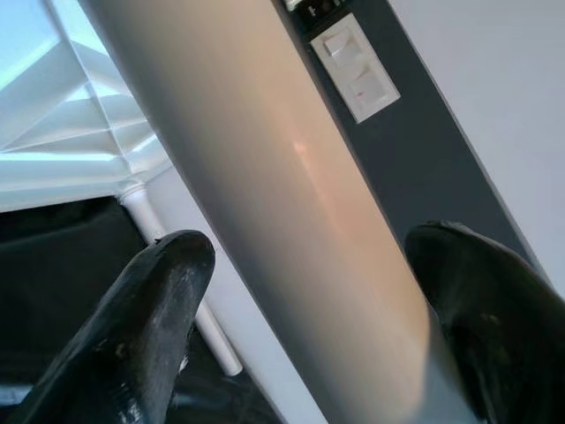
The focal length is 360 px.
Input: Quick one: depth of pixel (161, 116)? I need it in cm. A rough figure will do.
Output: It's roughly 8 cm from the lens.
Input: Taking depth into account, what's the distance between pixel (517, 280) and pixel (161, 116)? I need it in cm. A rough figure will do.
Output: Straight line: 8 cm.
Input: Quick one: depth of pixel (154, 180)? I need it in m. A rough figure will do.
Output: 0.66 m or so.
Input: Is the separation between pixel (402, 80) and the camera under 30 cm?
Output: No
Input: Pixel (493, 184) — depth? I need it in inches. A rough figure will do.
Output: About 22 in from the camera.
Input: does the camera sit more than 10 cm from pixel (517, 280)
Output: No
